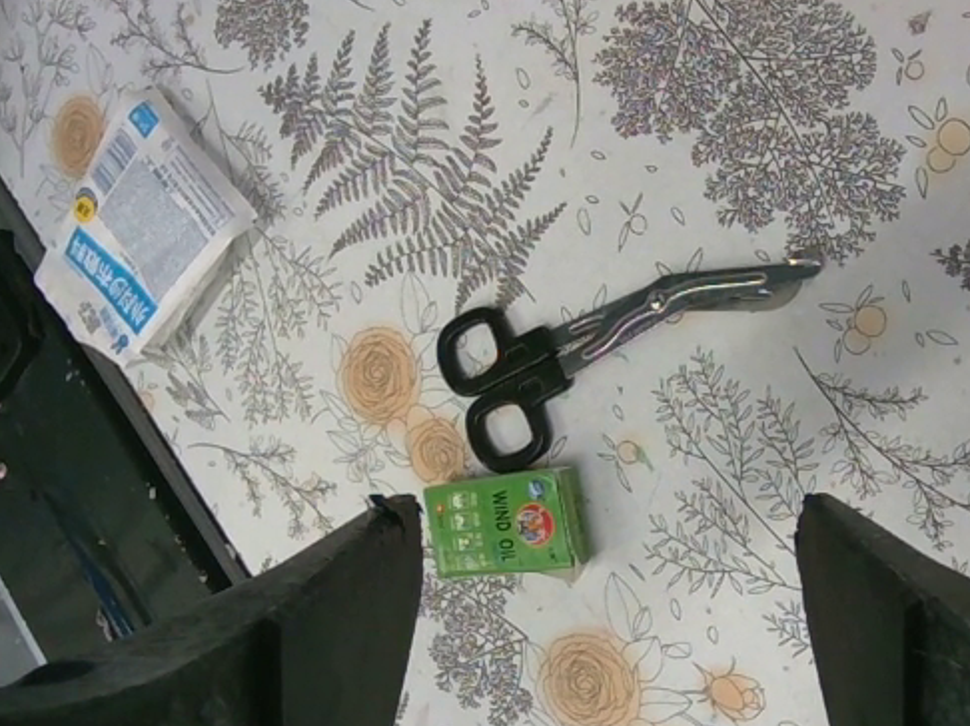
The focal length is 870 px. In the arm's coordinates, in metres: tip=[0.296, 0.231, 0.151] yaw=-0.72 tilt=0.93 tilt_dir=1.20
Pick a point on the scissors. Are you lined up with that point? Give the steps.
Scissors: at (543, 358)
Spot straight below the gripper: (796, 452)
Offset right in the picture ≈ -0.091 m
Offset up in the picture ≈ 0.032 m
Picture right, in the arm's axes = (cos(yaw), sin(yaw)) = (cos(-0.72), sin(-0.72)) = (0.752, -0.659)
Picture up, in the arm's axes = (-sin(yaw), cos(yaw)) = (0.659, 0.752)
Move = offset right * picture right + offset up * picture up = -0.091 * (0.752, -0.659) + 0.032 * (0.659, 0.752) = (-0.047, 0.084) m
Target = tip + move = (0.296, 0.231) + (-0.047, 0.084) = (0.249, 0.315) m
Distance to move = sqrt((-0.047)^2 + 0.084^2) = 0.096 m
Lined up (within 0.02 m)? 0.096 >= 0.02, so no
